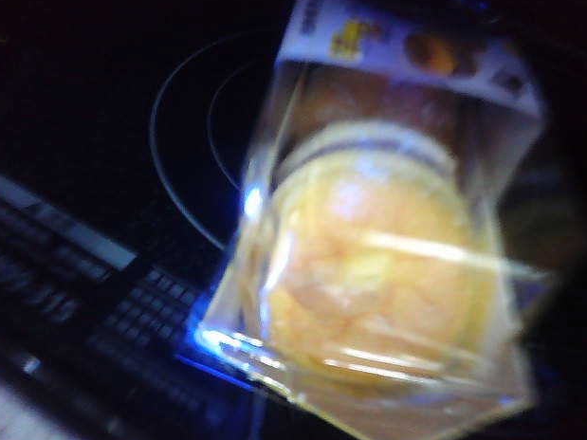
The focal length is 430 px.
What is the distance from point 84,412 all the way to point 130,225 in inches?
2.13

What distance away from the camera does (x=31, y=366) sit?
0.352 ft

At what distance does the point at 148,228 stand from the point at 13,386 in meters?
0.05

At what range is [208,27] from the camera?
0.21 metres

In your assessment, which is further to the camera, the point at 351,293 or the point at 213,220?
the point at 213,220

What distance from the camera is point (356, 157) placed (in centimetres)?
10.4

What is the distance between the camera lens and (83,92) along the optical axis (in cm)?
16.6

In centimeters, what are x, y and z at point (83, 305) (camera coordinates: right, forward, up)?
(-5.7, 11.8, -2.3)

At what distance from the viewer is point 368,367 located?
3.53 inches

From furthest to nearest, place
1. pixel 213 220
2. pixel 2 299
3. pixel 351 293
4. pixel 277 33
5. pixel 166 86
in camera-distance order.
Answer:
pixel 277 33 > pixel 166 86 > pixel 213 220 > pixel 2 299 > pixel 351 293

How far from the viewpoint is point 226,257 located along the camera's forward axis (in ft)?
0.44

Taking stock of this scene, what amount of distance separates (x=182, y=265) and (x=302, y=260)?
5.0 cm

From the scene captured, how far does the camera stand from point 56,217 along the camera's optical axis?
0.435ft

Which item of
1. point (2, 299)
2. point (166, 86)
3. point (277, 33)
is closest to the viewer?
point (2, 299)

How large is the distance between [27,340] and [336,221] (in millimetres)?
84

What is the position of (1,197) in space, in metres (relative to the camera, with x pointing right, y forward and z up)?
(-0.089, 0.133, 0.007)

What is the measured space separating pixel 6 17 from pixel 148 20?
0.189 feet

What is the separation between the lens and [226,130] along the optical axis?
16.8 centimetres

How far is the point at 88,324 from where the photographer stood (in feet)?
0.38

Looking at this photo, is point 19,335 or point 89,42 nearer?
point 19,335

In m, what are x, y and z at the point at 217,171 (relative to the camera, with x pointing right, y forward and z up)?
(-0.027, 0.154, 0.017)

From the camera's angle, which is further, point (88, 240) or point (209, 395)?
point (88, 240)
